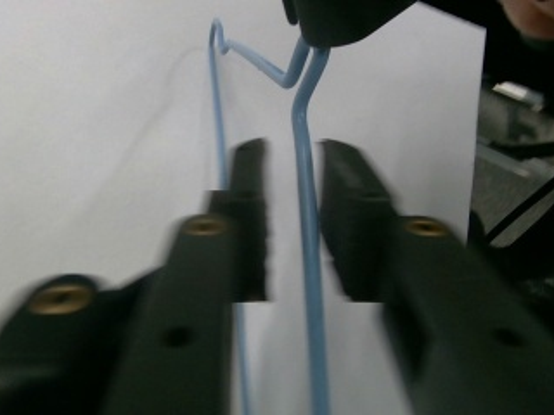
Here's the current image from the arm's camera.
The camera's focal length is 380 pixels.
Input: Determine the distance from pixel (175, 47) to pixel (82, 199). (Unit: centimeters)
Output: approx. 14.7 cm
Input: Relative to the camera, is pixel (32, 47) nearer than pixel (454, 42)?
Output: yes
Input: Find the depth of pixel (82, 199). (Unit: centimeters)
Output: approx. 21.0 cm
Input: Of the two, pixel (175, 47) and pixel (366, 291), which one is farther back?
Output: pixel (175, 47)
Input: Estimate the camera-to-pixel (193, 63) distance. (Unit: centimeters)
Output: approx. 28.5 cm
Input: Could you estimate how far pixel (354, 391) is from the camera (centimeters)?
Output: approx. 19.2 cm
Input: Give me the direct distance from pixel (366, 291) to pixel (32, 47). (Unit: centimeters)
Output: approx. 28.6 cm
